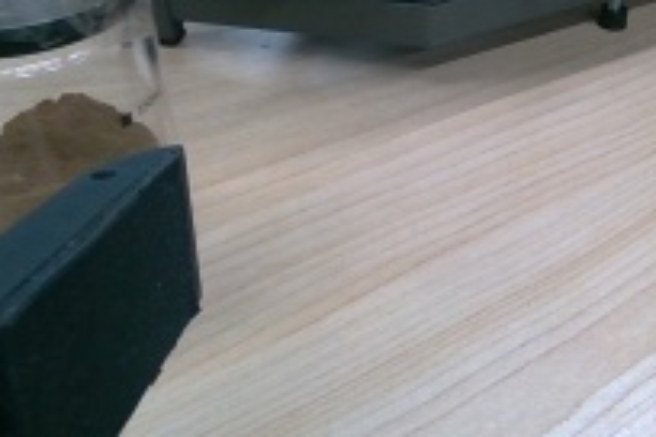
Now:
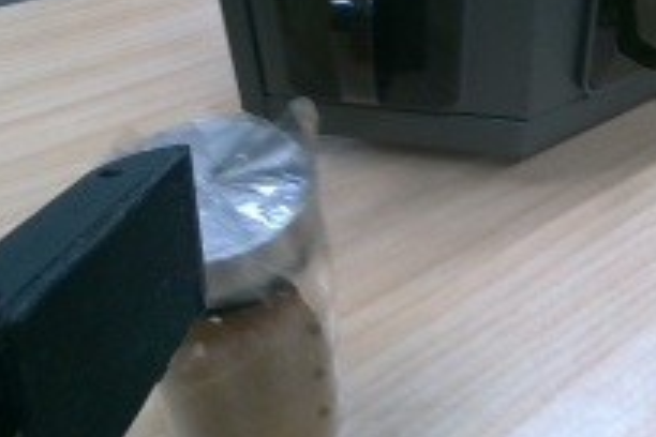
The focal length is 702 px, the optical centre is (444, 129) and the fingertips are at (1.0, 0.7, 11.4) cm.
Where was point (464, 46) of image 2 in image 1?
out of view
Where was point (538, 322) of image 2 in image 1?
[425, 197]
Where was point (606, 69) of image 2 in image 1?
out of view
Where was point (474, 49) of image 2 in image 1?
out of view
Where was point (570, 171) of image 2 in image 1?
[488, 74]
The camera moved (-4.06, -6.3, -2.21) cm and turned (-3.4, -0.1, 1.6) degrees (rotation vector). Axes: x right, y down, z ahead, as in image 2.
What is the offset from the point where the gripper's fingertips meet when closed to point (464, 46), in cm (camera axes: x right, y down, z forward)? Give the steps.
Same point in image 1: out of view, so can't triangulate
Depth ≈ 28.0 cm
Right of the camera = (x − centre x) × depth / focal length = (464 − 444) × 28.0 / 702 = 0.8 cm
Down from the camera = (y − centre y) × depth / focal length = (46 − 129) × 28.0 / 702 = -3.3 cm
Offset = (right, down, depth) − fingertips = (0.8, -3.3, 28.0) − (1.0, 0.7, 11.4) = (-0.2, -4.0, 16.6) cm
Between the fingers? no
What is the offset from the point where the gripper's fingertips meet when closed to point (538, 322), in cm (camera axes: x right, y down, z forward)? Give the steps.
Same point in image 1: (425, 197)
Lens distortion: small
Without the rotation = (425, 197) rotated by (3.4, 0.1, -1.6) degrees = (428, 156)
Shift in y = 156 − 322 = -166 px
Pixels from centre = 156 − 129 = 27 px
Depth = (focal length × move down − pixels from centre × move ahead) / shift = (702 × (-6.3) − 27 × (-2.21)) / (-166) = (-4422.6 − (-59.67)) / (-166) = -4362.93 / (-166) = 26.3 cm
Right of the camera = (x − centre x) × depth / focal length = (538 − 444) × 26.3 / 702 = 3.5 cm
Down from the camera = (y − centre y) × depth / focal length = (322 − 129) × 26.3 / 702 = 7.2 cm
Offset = (right, down, depth) − fingertips = (3.5, 7.2, 26.3) − (1.0, 0.7, 11.4) = (2.5, 6.5, 14.9) cm
Between the fingers? no
